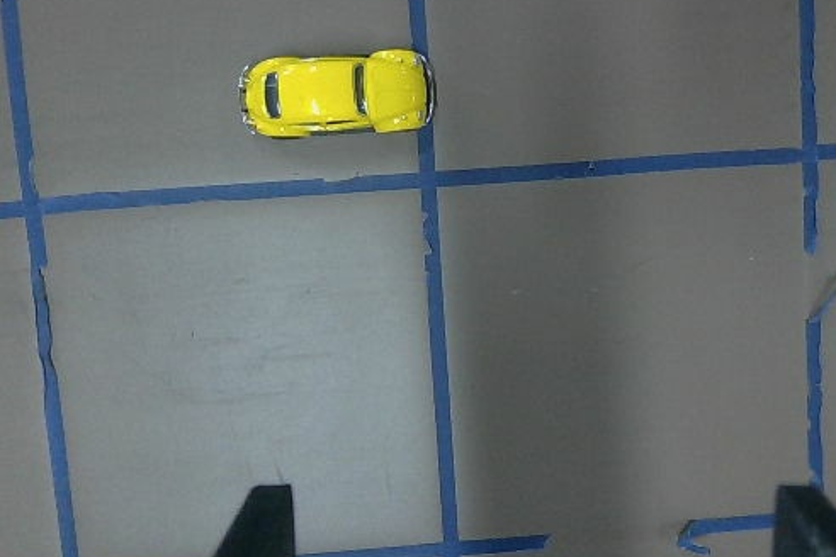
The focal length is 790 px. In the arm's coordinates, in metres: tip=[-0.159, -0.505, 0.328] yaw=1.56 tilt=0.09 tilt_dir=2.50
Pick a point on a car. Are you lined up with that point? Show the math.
Car: pixel (338, 94)
Spot straight below the gripper: (463, 292)
Gap right in the picture ~ -0.069 m
Gap up in the picture ~ 0.119 m
Picture right, in the arm's axes = (cos(yaw), sin(yaw)) = (cos(1.56), sin(1.56)) = (0.011, 1.000)
Picture up, in the arm's axes = (-sin(yaw), cos(yaw)) = (-1.000, 0.011)
Move = gap right * picture right + gap up * picture up = -0.069 * (0.011, 1.000) + 0.119 * (-1.000, 0.011) = (-0.120, -0.068) m
New position = tip + move = (-0.159, -0.505) + (-0.120, -0.068) = (-0.279, -0.573) m
Length of the move = sqrt((-0.120)**2 + (-0.068)**2) = 0.138 m
Lined up (within 0.02 m)? 0.138 >= 0.02, so no
